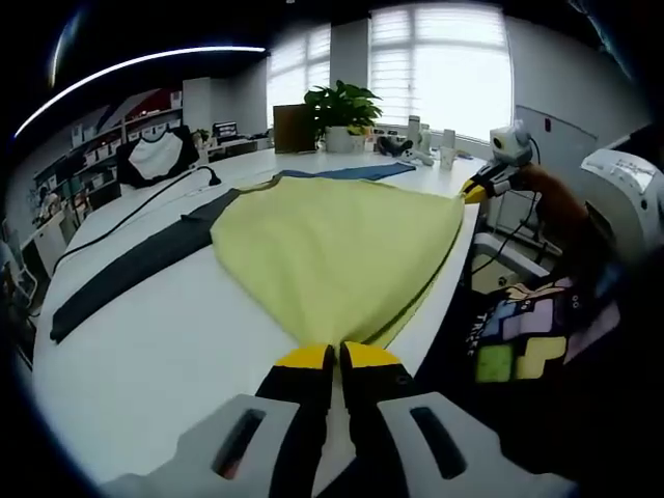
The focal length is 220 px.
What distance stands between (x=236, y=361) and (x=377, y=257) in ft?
0.524

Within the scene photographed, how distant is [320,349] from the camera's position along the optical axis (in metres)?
0.103

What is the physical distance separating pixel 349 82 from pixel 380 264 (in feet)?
9.964

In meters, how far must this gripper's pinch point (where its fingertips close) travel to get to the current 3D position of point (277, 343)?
0.046

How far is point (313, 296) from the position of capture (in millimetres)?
172

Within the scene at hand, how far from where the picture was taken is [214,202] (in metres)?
0.375

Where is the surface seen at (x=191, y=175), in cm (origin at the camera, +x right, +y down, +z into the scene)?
(-59.1, -28.0, 69.1)

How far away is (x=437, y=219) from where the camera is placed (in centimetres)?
29.4

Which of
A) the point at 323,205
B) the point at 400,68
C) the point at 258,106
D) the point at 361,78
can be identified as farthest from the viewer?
the point at 258,106

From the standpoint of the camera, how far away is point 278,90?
10.472ft

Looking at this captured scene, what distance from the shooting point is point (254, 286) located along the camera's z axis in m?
0.185

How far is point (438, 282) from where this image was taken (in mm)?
194

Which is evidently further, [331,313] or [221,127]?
[221,127]

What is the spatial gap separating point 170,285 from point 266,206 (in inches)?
8.13

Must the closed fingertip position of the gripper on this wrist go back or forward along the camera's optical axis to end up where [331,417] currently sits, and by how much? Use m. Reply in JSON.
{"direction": "back", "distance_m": 0.030}

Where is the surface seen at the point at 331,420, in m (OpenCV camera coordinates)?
(-0.005, 0.096, 0.092)

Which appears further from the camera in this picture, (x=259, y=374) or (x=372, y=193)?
(x=372, y=193)

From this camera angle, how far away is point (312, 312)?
0.157 m

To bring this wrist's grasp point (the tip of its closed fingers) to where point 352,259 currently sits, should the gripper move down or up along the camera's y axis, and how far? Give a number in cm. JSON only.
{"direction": "up", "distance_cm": 3.7}

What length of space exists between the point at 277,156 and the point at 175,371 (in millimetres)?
981

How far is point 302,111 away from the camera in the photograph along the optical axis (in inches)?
36.33

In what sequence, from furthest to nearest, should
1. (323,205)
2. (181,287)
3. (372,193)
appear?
(372,193) > (323,205) > (181,287)

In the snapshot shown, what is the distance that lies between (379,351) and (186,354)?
13.7 centimetres

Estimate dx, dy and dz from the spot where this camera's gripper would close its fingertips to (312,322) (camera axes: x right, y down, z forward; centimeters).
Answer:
(-1.7, 0.4, 2.5)

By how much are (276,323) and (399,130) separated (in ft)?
8.699

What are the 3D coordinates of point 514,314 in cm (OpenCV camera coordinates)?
(18.5, 7.3, 16.7)

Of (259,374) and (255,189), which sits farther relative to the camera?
(255,189)
